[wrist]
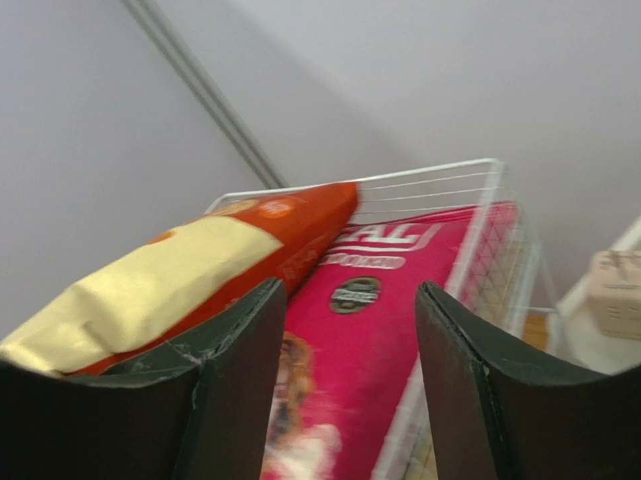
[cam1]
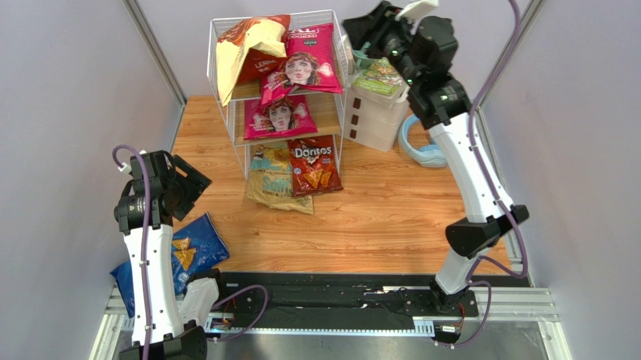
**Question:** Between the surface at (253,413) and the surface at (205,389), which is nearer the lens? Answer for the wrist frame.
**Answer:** surface at (205,389)

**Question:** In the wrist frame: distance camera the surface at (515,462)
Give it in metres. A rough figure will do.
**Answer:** 0.06

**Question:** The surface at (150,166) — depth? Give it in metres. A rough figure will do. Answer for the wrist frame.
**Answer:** 0.71

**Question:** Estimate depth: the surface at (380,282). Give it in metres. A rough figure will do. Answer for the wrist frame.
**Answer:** 0.25

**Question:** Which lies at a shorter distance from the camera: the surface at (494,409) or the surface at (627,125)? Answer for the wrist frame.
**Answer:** surface at (494,409)

